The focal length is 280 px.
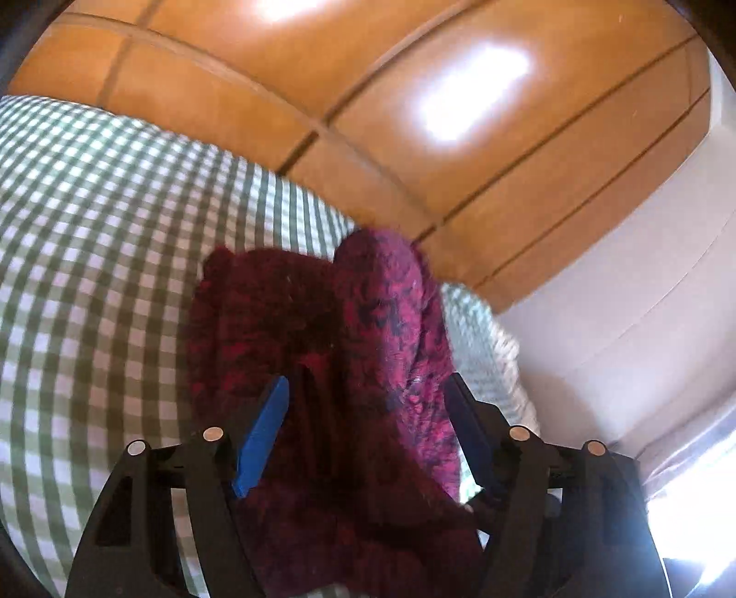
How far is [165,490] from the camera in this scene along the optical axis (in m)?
0.053

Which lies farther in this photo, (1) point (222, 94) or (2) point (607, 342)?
(2) point (607, 342)

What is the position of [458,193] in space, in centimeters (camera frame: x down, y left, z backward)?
(-27.5, -22.7, -64.1)

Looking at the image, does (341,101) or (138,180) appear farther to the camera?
(341,101)

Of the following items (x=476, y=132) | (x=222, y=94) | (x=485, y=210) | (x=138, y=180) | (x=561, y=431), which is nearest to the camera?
(x=138, y=180)

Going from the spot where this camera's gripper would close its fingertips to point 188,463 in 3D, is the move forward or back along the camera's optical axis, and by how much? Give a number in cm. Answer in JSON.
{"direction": "back", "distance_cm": 7.6}

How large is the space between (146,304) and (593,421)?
1.380 meters

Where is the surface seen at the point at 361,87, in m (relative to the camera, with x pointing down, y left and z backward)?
(-0.381, 0.009, -0.391)

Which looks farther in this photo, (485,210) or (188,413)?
(485,210)

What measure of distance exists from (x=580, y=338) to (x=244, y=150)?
1.334 meters

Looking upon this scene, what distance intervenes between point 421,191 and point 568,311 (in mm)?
924

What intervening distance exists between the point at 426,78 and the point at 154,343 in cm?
56.7

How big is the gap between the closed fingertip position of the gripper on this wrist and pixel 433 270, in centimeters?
78.3

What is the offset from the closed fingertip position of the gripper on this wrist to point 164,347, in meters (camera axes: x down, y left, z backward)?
(0.000, 0.163, -0.054)

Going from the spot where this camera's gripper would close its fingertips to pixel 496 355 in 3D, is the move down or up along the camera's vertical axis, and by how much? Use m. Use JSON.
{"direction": "down", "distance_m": 0.148}

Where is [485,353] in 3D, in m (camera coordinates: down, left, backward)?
(0.156, -0.379, -0.841)

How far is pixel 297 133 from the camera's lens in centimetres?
43.6

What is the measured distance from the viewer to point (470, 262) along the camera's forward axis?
2.902ft

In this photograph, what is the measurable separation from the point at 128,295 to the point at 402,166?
0.545 metres

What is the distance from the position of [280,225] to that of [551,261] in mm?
1087

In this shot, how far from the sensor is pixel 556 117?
0.461 m

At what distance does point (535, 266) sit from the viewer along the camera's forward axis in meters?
1.001

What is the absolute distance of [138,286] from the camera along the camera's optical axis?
189 mm

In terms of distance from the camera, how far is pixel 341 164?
0.515 metres

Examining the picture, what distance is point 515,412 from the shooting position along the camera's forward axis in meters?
0.755

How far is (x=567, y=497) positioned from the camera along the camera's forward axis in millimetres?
51

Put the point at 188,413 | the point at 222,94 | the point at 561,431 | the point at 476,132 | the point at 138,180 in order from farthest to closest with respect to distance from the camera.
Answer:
the point at 561,431
the point at 476,132
the point at 222,94
the point at 138,180
the point at 188,413
